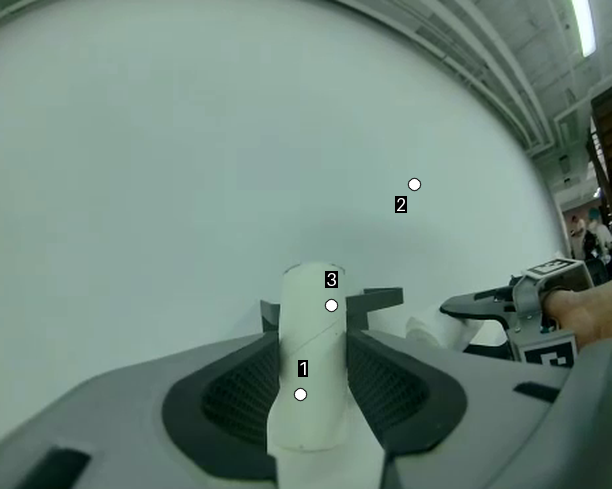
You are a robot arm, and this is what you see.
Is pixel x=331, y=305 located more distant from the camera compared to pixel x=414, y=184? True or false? False
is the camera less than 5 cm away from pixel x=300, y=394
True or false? False
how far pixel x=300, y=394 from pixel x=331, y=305 Roughly 5 cm in a straight line.
